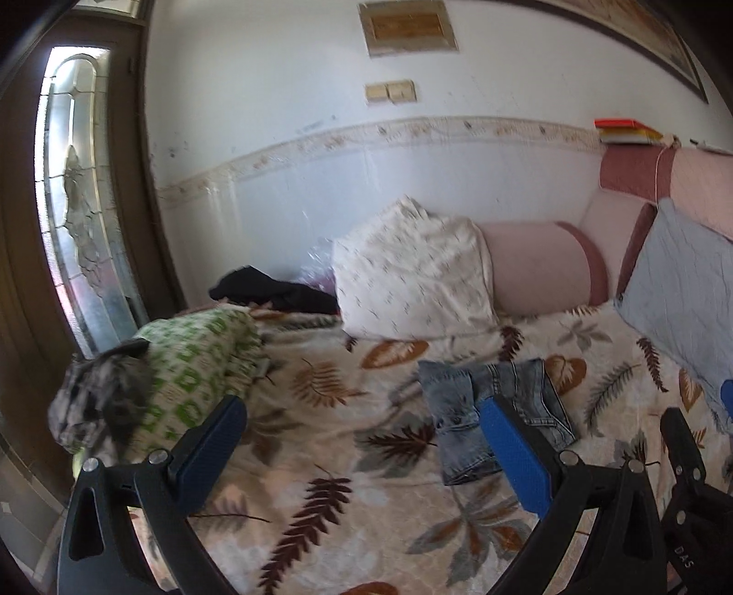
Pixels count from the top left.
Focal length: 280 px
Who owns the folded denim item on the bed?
The photo doesn't show who owns it, so I can't tell.

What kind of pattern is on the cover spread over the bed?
Leaves

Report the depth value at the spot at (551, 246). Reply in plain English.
66.2 cm from the camera.

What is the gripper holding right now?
Nothing

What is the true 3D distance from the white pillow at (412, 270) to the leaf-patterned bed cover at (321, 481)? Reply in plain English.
They're about 48.1 cm apart.

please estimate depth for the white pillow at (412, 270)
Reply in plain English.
I'd estimate 63.9 cm.

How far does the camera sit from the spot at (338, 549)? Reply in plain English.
Roughly 24.2 cm from the viewpoint.

